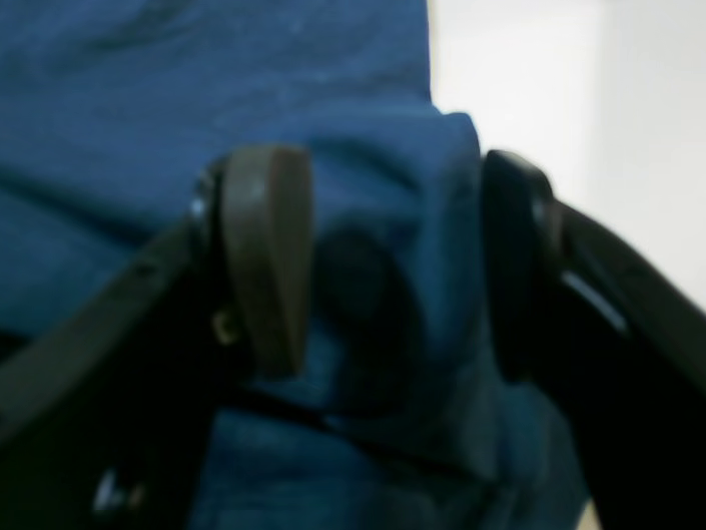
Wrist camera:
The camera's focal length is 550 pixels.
The spot at (4,180) vs the spot at (653,118): is the first one nearer the camera?
Yes
From this vantage point, how far off is the spot at (347,336)? Answer in m.
0.142
How far is the spot at (4,180) to the spot at (546,137)? Answer in m.
0.159
Give me the depth of the spot at (278,431). Answer in m.
0.138
From where the camera is, is the spot at (546,137) the more distant one compared to the spot at (0,166)?
Yes
Along the viewing direction, how far away is the spot at (371,45)? Answer in m.
0.177
The spot at (0,166) and the spot at (278,431): distance? Answer in m.
0.098
